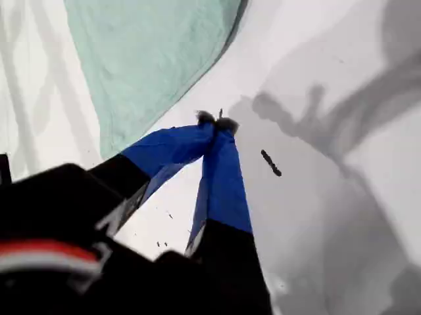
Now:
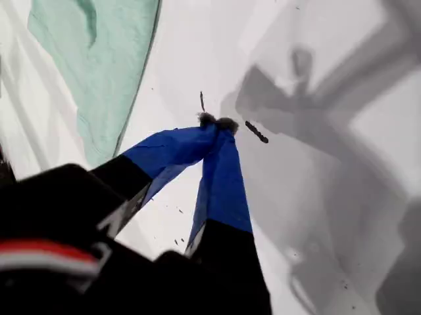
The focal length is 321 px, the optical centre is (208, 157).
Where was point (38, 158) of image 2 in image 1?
[17, 121]
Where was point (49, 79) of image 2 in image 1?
[49, 45]
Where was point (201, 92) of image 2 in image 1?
[221, 110]
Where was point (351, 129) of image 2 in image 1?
[368, 187]
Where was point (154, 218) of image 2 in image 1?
[139, 214]
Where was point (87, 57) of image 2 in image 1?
[100, 36]
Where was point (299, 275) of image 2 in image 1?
[283, 306]
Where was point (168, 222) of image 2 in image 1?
[155, 222]
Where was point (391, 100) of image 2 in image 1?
[413, 172]
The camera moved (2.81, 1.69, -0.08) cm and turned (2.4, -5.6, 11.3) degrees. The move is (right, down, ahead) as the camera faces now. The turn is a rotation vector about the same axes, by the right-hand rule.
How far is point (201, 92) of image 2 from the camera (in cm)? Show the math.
Match in image 1: (221, 110)
Lens distortion: small
Without the rotation = (221, 110) rotated by (-2.4, 5.6, -11.3) degrees = (244, 119)
Shift in x = 244 − 201 = 43 px
Pixels from centre = 244 − 208 = 36 px
Depth = (focal length × move right − pixels from centre × move ahead) ÷ shift = (321 × 2.81 − 36 × (-0.08)) ÷ 43 = (902.01 − (-2.88)) ÷ 43 = 904.89 ÷ 43 = 21.0 cm
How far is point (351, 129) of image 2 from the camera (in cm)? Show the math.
Match in image 1: (368, 187)
Lens distortion: small
Without the rotation = (368, 187) rotated by (-2.4, 5.6, -11.3) degrees = (414, 166)
Shift in x = 414 − 351 = 63 px
Pixels from centre = 414 − 208 = 206 px
Depth = (focal length × move right − pixels from centre × move ahead) ÷ shift = (321 × 2.81 − 206 × (-0.08)) ÷ 63 = (902.01 − (-16.48)) ÷ 63 = 918.49 ÷ 63 = 14.6 cm
